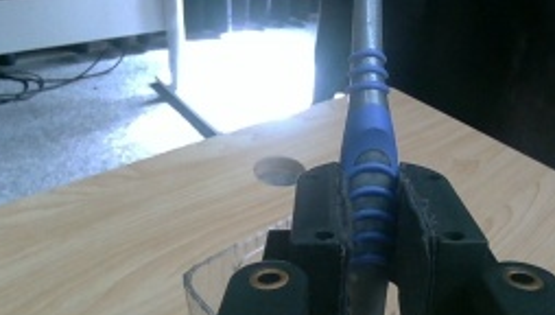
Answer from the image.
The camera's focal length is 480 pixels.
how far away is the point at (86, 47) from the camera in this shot 2.24 metres.
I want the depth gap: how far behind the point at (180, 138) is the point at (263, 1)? 1.00 metres.
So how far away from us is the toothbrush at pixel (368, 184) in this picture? 0.10 metres.
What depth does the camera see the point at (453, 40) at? 1.40 metres.
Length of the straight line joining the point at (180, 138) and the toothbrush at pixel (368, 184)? 1.61 metres.
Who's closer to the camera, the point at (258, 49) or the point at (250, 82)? The point at (250, 82).
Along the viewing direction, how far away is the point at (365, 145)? 0.11 metres.
